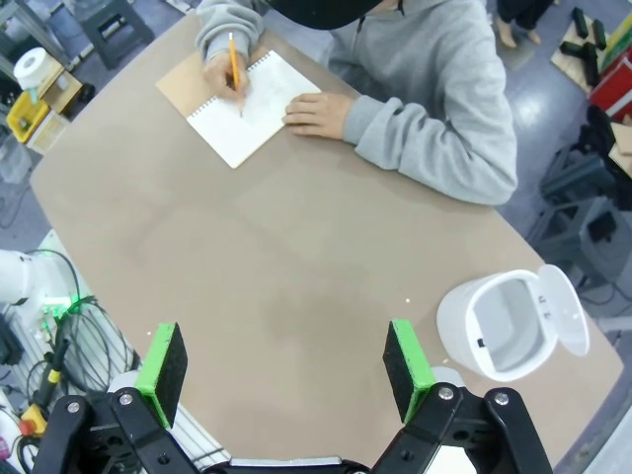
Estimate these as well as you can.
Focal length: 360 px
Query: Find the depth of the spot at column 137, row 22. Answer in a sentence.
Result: The spot at column 137, row 22 is at a depth of 1506 mm.
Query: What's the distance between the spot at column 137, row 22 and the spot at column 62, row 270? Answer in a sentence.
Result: The estimated distance from the spot at column 62, row 270 to the spot at column 137, row 22 is 1548 mm.
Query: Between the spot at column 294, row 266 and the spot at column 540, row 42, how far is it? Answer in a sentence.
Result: The spot at column 540, row 42 and the spot at column 294, row 266 are 2137 mm apart.
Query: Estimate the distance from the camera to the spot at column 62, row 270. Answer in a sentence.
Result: From the viewpoint of this photo, the spot at column 62, row 270 is 706 mm away.
